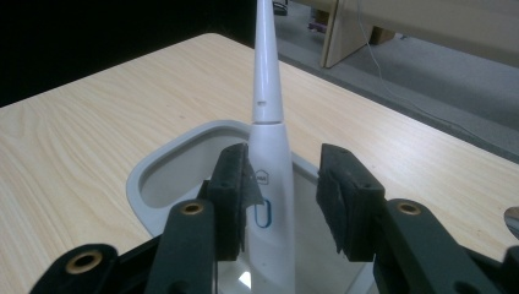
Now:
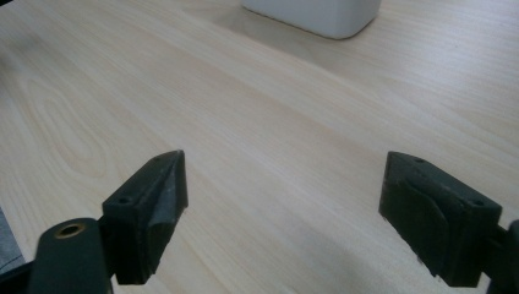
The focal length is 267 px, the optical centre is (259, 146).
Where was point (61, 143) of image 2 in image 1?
out of view
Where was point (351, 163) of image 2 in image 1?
out of view
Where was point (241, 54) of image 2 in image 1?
out of view
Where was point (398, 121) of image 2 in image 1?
out of view
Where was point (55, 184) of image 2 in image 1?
out of view
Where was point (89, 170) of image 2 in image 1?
out of view
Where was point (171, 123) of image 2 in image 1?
out of view
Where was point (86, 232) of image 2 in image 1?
on the gripper
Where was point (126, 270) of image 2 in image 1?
on the gripper
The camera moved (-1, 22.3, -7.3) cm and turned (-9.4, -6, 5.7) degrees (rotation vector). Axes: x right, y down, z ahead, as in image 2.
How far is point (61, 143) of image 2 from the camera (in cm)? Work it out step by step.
Match in image 1: out of view, so can't triangulate
Estimated depth ~ 21.4 cm
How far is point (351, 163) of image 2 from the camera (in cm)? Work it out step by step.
Match in image 1: out of view, so can't triangulate
Estimated depth ~ 16.9 cm
